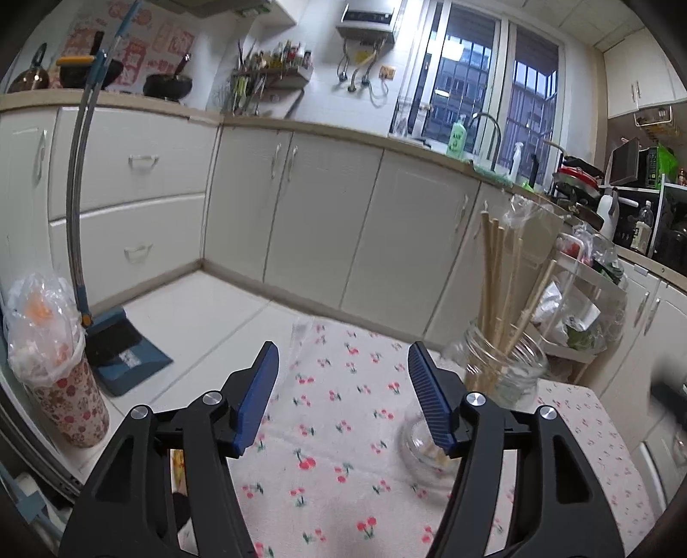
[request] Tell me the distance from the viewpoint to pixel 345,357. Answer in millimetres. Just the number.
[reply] 287
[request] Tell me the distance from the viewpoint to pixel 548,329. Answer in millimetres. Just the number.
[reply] 679
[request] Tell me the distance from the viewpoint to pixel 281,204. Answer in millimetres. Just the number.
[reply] 1045
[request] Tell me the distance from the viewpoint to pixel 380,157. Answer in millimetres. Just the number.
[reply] 895
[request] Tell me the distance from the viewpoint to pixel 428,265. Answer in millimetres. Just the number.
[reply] 981
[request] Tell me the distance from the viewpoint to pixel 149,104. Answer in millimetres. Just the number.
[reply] 575
